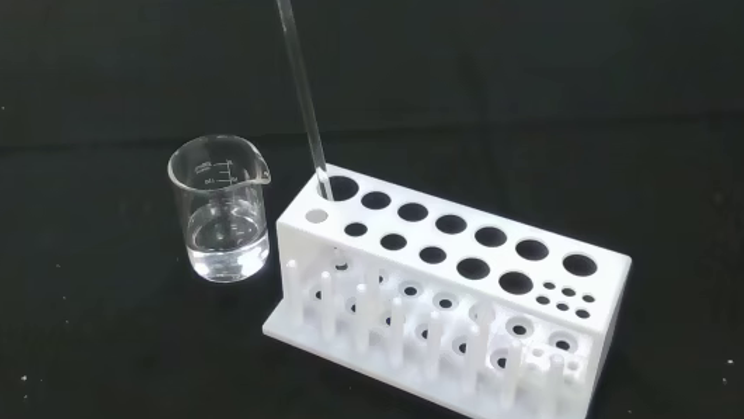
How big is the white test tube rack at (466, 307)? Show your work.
Actual size ≈ 22.8 cm
Edges: (280, 250), (604, 358)
Apparent size = sqrt((604 - 280)^2 + (358 - 250)^2) = 342 px
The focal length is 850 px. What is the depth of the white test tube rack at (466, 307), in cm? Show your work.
Distance from the camera = focal length * actual size / apparent size = 850 * 22.8 / 342 = 56.7 cm
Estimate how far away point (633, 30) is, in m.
0.935
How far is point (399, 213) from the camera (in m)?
0.603
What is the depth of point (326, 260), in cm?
59.6
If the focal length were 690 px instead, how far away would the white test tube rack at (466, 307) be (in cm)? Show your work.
Distance from the camera = focal length * actual size / apparent size = 690 * 22.8 / 342 = 46.0 cm
